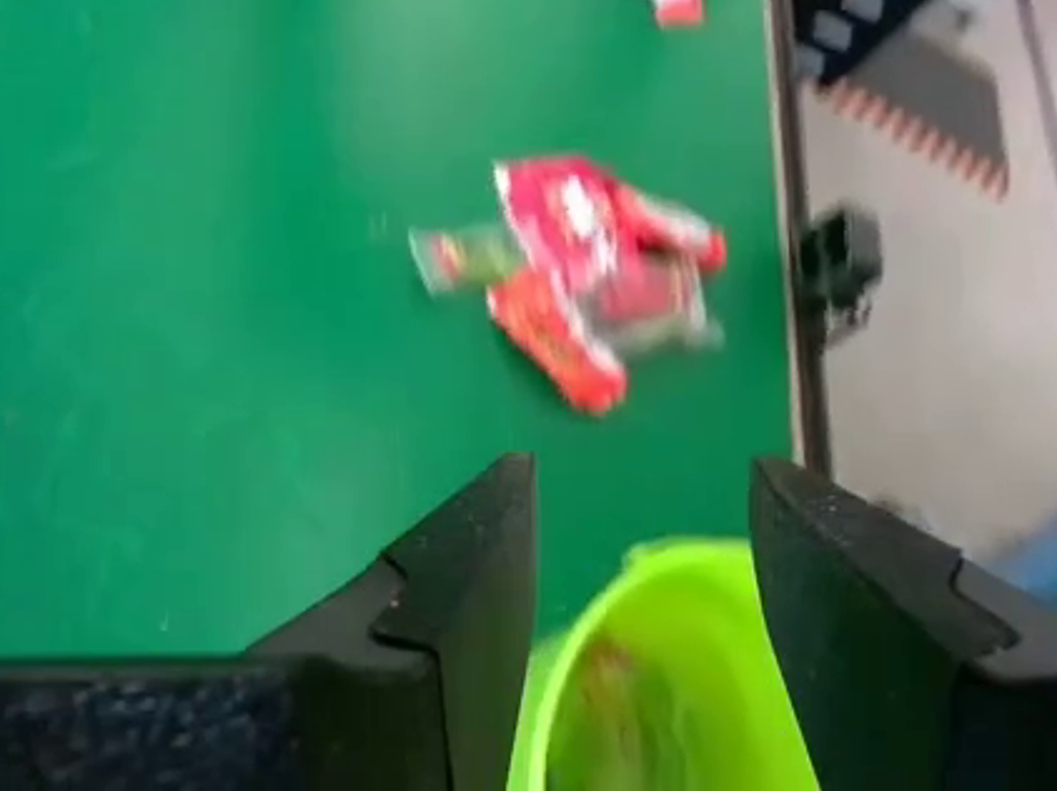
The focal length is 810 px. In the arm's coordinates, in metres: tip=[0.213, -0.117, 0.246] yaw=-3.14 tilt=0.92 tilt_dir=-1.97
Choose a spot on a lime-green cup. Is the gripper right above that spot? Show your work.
Lime-green cup: at (670, 692)
Spot straight below the gripper: (304, 661)
Offset right in the image ~ 0.157 m
Offset up in the image ~ -0.006 m
Image right, in the arm's axes = (cos(yaw), sin(yaw)) = (cos(-3.14), sin(-3.14)) = (-1.000, -0.002)
Image up, in the arm's axes = (-sin(yaw), cos(yaw)) = (0.002, -1.000)
Move = offset right * image right + offset up * image up = 0.157 * (-1.000, -0.002) + (-0.006) * (0.002, -1.000) = (-0.157, 0.006) m
Goal = tip + move = (0.213, -0.117) + (-0.157, 0.006) = (0.056, -0.111) m
Length of the move = sqrt((-0.157)**2 + 0.006**2) = 0.157 m
Lined up (within 0.02 m)? 0.157 >= 0.02, so no
